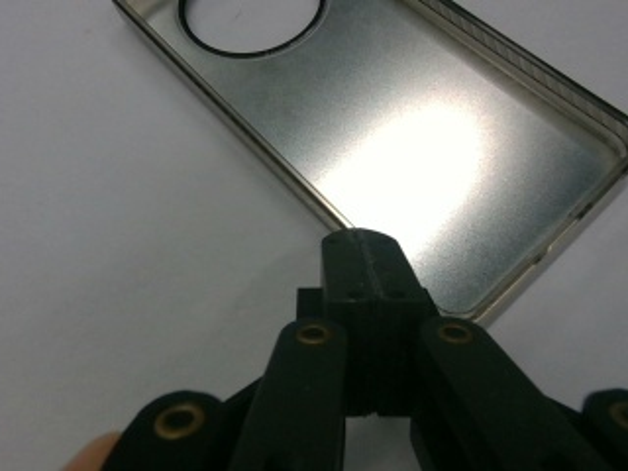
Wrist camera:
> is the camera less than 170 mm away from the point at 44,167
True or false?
True.
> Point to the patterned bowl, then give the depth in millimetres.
Can't see any patterned bowl.
